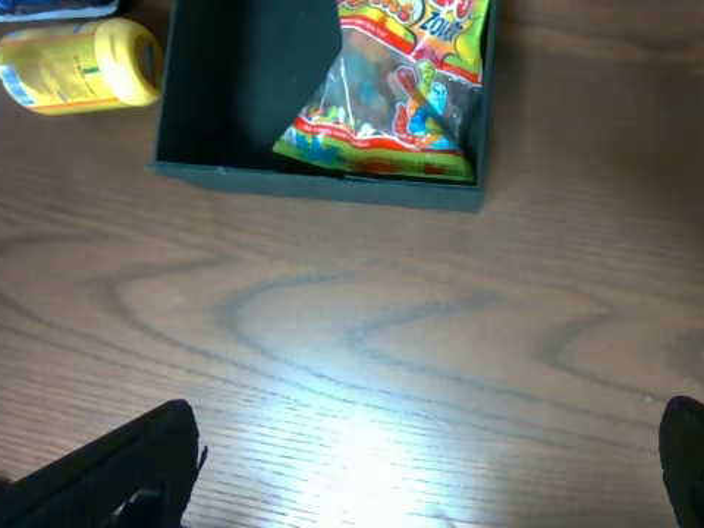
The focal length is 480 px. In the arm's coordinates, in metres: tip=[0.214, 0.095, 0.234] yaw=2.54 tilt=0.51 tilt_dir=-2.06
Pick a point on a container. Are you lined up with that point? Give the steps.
Container: pixel (75, 68)
Spot straight below the gripper: (445, 339)
Offset right in the picture: about -0.242 m
Offset up in the picture: about 0.178 m
Picture right, in the arm's axes = (cos(yaw), sin(yaw)) = (cos(2.54), sin(2.54)) = (-0.824, 0.566)
Picture up, in the arm's axes = (-sin(yaw), cos(yaw)) = (-0.566, -0.824)
Move = offset right * picture right + offset up * picture up = -0.242 * (-0.824, 0.566) + 0.178 * (-0.566, -0.824) = (0.099, -0.284) m
New position = tip + move = (0.214, 0.095) + (0.099, -0.284) = (0.313, -0.189) m
Length of the move = sqrt(0.099^2 + (-0.284)^2) = 0.301 m
Lined up (within 0.02 m)? 0.301 >= 0.02, so no
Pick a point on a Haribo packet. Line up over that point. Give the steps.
Haribo packet: pixel (377, 125)
Spot straight below the gripper: (445, 339)
Offset right in the picture: about -0.044 m
Offset up in the picture: about 0.141 m
Picture right, in the arm's axes = (cos(yaw), sin(yaw)) = (cos(2.54), sin(2.54)) = (-0.824, 0.566)
Picture up, in the arm's axes = (-sin(yaw), cos(yaw)) = (-0.566, -0.824)
Move = offset right * picture right + offset up * picture up = -0.044 * (-0.824, 0.566) + 0.141 * (-0.566, -0.824) = (-0.044, -0.141) m
New position = tip + move = (0.214, 0.095) + (-0.044, -0.141) = (0.170, -0.046) m
Length of the move = sqrt((-0.044)^2 + (-0.141)^2) = 0.148 m
Lined up before the move (within 0.02 m)? 0.148 >= 0.02, so no
